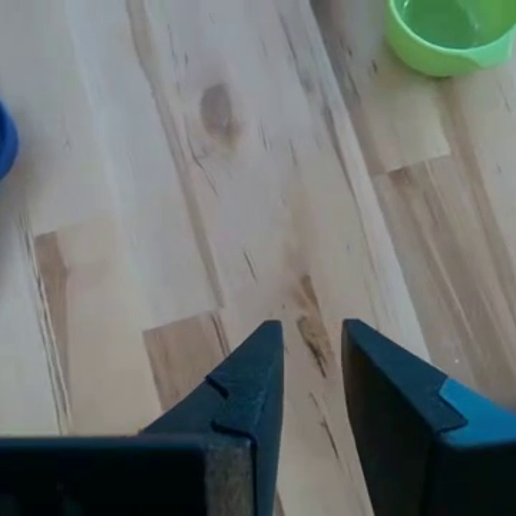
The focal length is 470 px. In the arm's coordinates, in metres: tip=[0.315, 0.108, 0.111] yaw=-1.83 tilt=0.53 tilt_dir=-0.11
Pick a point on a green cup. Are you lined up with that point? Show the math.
Green cup: at (450, 36)
Spot straight below the gripper: (317, 338)
Error right in the picture ≈ 0.073 m
Error up in the picture ≈ 0.158 m
Picture right, in the arm's axes = (cos(yaw), sin(yaw)) = (cos(-1.83), sin(-1.83)) = (-0.256, -0.967)
Picture up, in the arm's axes = (-sin(yaw), cos(yaw)) = (0.967, -0.256)
Move = error right * picture right + error up * picture up = 0.073 * (-0.256, -0.967) + 0.158 * (0.967, -0.256) = (0.134, -0.111) m
Goal = tip + move = (0.315, 0.108) + (0.134, -0.111) = (0.449, -0.003) m
Distance to move = sqrt(0.134^2 + (-0.111)^2) = 0.174 m
Lined up (within 0.02 m)? 0.174 >= 0.02, so no
